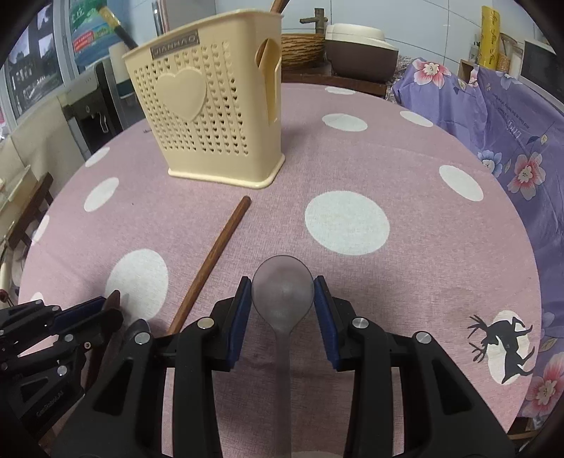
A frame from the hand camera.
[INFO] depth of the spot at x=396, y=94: 0.512 meters
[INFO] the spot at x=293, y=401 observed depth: 0.092 meters
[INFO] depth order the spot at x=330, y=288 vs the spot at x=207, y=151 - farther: the spot at x=207, y=151
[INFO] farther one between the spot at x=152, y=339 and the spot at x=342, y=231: the spot at x=342, y=231
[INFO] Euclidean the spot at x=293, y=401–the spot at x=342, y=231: 0.125 meters
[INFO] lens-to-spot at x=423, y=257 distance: 0.144 meters
